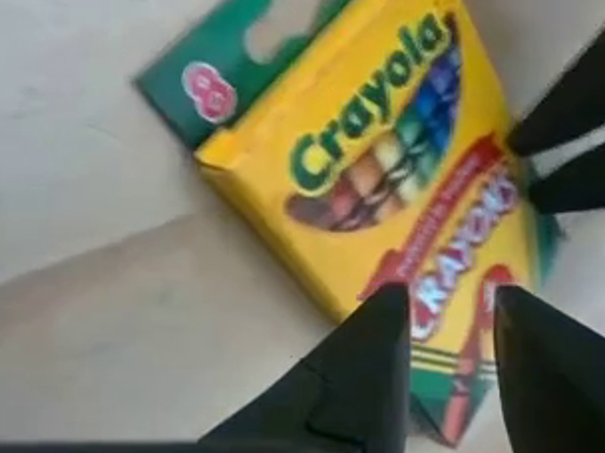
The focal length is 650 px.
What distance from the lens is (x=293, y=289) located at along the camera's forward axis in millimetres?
137

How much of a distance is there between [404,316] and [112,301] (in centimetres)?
5.0

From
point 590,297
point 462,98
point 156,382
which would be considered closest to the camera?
point 156,382

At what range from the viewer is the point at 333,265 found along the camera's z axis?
126 mm

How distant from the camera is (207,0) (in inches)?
4.53

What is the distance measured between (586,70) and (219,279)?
9.8 centimetres

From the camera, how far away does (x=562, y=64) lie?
0.627 feet

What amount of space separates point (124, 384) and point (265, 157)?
0.046 metres

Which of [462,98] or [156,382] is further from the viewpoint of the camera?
[462,98]

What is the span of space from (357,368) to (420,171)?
7.1 centimetres

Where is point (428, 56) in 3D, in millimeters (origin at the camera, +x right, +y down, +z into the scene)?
(27, -37, 135)

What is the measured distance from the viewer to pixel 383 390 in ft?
0.231

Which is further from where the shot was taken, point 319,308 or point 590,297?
point 590,297

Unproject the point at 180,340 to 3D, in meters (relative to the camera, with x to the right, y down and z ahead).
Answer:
(-0.021, 0.021, 0.122)

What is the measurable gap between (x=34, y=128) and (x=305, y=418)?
6.4 centimetres

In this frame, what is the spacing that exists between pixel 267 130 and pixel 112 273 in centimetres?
3.5

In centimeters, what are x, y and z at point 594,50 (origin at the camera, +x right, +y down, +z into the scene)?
(7.1, -4.3, 14.7)

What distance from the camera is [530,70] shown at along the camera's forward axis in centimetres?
18.1

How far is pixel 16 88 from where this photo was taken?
99 mm

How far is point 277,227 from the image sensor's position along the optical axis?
0.118 meters

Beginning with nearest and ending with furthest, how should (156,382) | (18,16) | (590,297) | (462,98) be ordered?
(18,16) < (156,382) < (462,98) < (590,297)

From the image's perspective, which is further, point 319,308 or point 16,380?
point 319,308

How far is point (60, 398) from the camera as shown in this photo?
11.0cm
